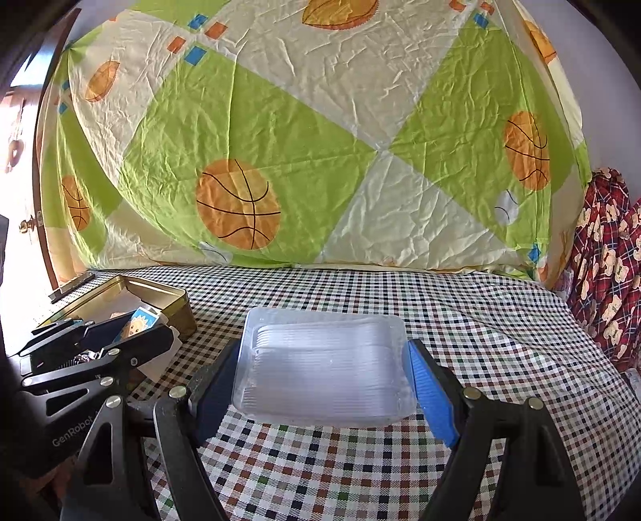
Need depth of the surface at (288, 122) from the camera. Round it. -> Maybe 33 cm.
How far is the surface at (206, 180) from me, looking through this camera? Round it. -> Maybe 37 cm.
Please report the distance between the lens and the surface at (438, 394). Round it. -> 7 cm, roughly.
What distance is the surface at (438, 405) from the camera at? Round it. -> Roughly 7 cm.
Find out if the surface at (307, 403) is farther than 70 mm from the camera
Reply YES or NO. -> YES.
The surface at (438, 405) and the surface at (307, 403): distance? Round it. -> roughly 5 cm
